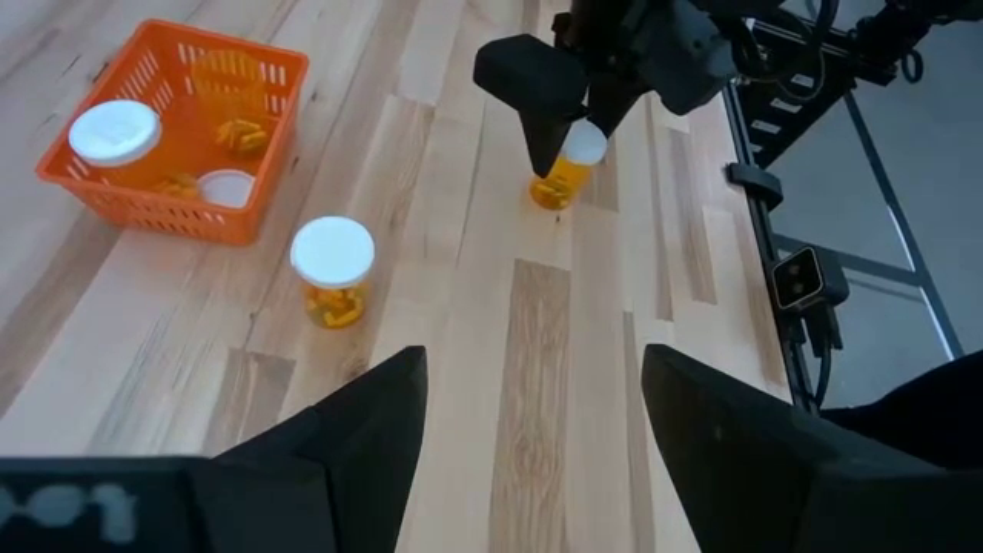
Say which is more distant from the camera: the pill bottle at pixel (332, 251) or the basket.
the basket
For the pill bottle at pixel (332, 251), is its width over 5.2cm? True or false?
false
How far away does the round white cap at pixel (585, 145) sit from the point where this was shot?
37.6cm
